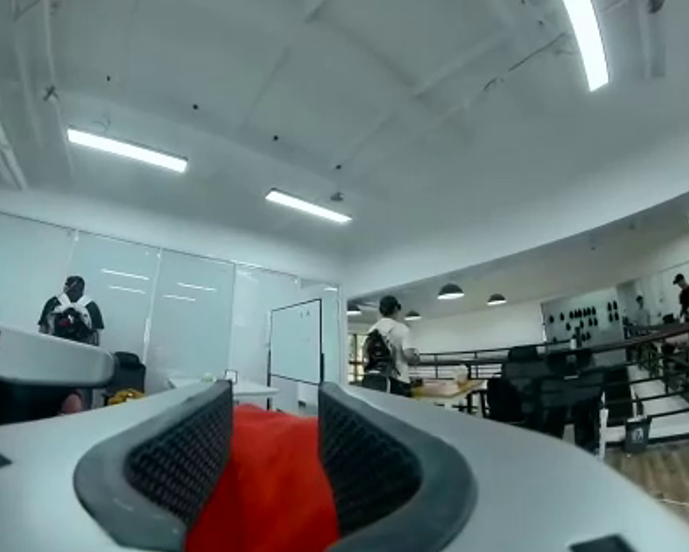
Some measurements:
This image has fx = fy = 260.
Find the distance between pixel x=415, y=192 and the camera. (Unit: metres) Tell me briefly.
Relative to the camera, pixel x=415, y=192 sits at a depth of 4.45 meters.
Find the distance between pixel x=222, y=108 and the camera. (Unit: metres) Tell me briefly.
Relative to the camera, pixel x=222, y=108 sits at a depth of 2.59 meters.
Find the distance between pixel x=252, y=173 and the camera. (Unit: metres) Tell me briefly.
Relative to the camera, pixel x=252, y=173 sits at a depth of 3.55 meters.
